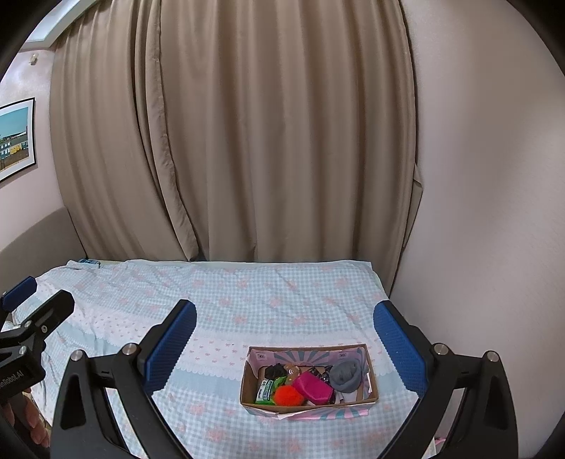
- Can you tell how far the spot at column 125, row 179 is from the camera?
A: 0.461m
B: 0.828m
- B
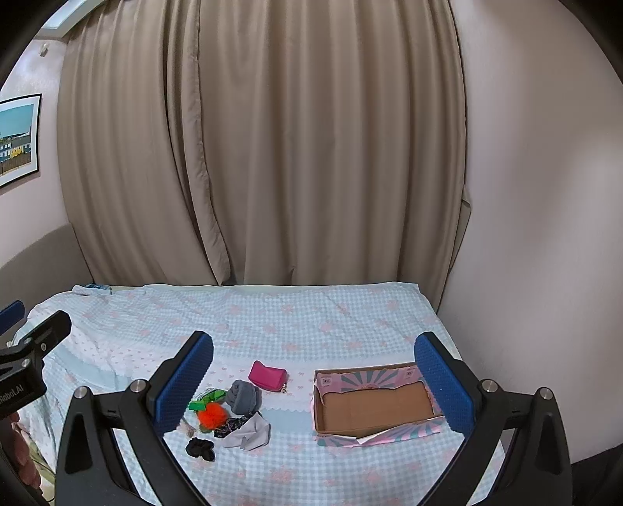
- Can you tell how far the spot at column 458, row 123 is from the camera?
A: 0.400m
B: 0.688m
- B
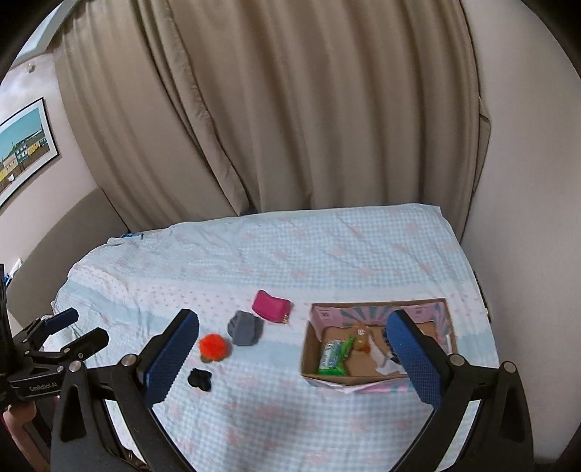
- Can you tell how far the spot at column 424, row 113 is from the camera?
A: 1.224m
B: 0.609m
- B
